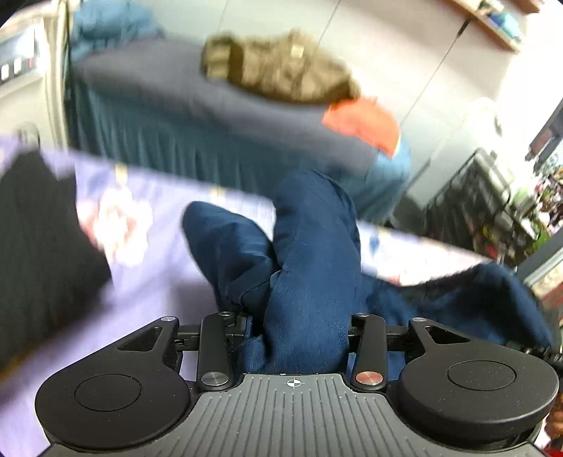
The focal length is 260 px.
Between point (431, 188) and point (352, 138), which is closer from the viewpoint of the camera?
point (352, 138)

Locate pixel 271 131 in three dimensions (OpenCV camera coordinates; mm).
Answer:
(-63, -344, 788)

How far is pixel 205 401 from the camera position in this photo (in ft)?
0.170

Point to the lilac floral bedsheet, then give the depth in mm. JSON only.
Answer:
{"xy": [141, 281], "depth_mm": 350}

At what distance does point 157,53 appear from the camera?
2.834 feet

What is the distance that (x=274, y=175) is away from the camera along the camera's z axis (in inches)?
35.46

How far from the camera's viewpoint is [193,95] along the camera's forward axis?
751mm

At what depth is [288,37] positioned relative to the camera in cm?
83.9

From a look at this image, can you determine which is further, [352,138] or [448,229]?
[448,229]

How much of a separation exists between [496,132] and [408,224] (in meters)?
0.874

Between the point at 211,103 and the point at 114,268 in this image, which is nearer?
the point at 114,268

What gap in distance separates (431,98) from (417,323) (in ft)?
5.014

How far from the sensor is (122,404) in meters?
0.043

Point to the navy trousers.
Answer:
(313,267)

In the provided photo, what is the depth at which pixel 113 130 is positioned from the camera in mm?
872

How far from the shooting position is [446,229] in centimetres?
122.0

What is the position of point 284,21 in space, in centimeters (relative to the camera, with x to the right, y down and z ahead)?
(-3.4, -116.2, 104.2)

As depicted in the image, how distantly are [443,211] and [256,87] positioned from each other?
1.161 meters

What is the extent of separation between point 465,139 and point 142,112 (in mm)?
1667
